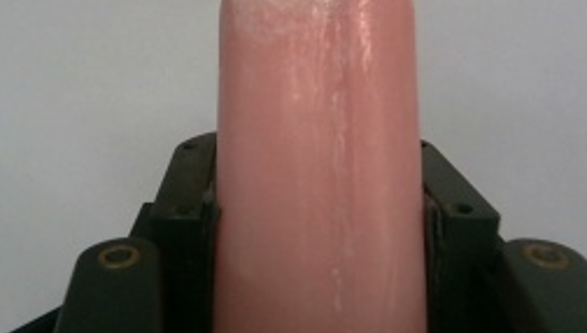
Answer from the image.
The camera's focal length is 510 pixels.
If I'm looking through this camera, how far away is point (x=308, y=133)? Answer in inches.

about 2.9 in

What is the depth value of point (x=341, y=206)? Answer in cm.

about 7.3 cm

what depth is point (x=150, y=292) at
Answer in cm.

about 6.4 cm

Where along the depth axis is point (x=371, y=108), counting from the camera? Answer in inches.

about 2.9 in

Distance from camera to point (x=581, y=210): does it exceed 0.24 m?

nope

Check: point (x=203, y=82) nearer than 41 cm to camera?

yep

